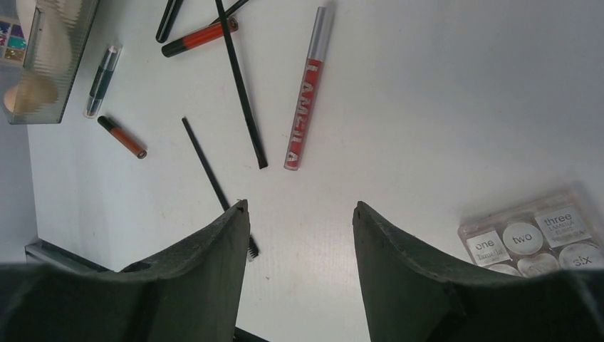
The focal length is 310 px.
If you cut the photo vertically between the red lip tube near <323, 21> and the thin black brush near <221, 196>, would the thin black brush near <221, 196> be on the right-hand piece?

no

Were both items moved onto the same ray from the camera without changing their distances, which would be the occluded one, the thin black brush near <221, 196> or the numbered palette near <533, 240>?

the thin black brush

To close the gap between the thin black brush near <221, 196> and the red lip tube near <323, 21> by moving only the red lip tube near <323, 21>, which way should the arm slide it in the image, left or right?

left

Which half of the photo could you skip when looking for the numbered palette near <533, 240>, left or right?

left

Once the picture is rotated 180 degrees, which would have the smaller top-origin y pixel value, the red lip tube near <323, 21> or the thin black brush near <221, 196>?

the thin black brush

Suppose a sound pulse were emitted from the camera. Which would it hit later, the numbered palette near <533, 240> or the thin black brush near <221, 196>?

the thin black brush

